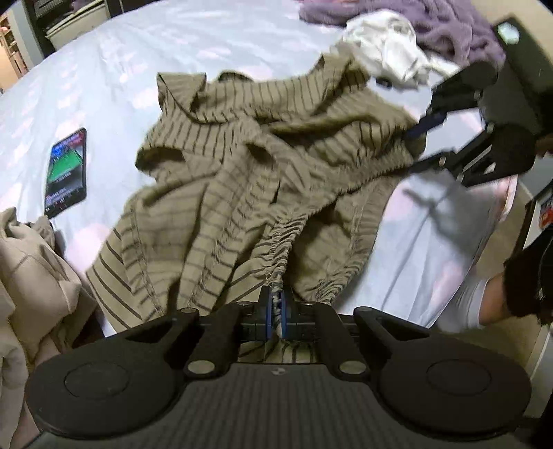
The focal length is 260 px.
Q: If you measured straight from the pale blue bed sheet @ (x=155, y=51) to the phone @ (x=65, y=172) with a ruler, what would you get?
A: 37.4cm.
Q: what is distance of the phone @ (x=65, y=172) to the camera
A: 25.9cm.
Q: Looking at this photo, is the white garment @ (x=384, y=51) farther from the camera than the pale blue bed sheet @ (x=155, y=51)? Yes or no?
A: No.
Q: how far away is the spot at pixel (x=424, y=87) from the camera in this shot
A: 38.6cm.
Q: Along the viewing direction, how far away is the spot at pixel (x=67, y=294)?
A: 16.9cm.
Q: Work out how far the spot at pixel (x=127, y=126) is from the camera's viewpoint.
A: 30.7cm.
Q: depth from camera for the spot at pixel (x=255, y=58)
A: 39.8cm.
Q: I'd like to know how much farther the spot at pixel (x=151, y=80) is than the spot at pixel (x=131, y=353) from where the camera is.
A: 30.8cm.
